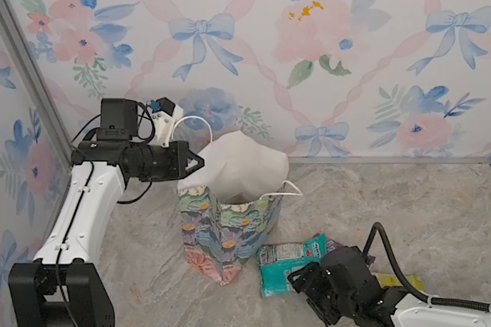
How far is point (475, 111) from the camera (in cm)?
115.2
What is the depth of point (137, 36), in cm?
99.8
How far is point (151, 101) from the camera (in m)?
0.794
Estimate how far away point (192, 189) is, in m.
0.825
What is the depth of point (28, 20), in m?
0.955
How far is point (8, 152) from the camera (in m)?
0.970
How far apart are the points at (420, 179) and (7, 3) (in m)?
1.037
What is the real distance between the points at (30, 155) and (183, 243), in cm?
44.4
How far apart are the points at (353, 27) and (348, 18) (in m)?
0.028
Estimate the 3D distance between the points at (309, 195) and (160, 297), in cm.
45.5
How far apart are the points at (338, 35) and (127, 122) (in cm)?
53.4
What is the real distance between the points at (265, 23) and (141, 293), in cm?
64.9
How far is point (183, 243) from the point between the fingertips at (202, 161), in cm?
18.6
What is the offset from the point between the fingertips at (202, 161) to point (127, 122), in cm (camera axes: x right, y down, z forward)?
-9.9, -4.7, -16.4
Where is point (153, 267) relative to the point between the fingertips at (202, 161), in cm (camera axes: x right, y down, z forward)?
-12.7, 22.8, 13.2
